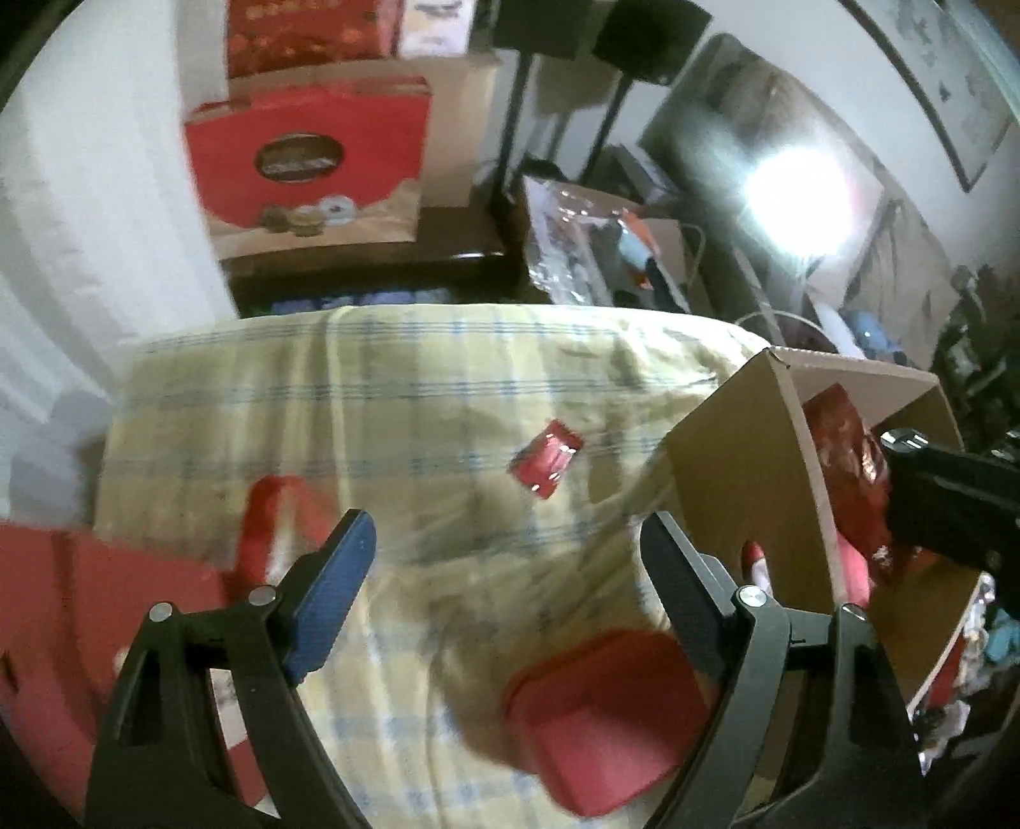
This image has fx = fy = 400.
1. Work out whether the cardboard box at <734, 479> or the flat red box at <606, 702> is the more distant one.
the cardboard box
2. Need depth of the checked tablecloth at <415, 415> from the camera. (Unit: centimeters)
21.8 centimeters
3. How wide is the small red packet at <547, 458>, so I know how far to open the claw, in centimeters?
2.6 centimeters
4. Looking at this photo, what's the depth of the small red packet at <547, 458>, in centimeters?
22.2 centimeters
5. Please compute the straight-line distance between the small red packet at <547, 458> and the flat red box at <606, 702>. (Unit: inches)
5.3 inches
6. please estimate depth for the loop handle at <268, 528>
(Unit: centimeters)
16.8 centimeters
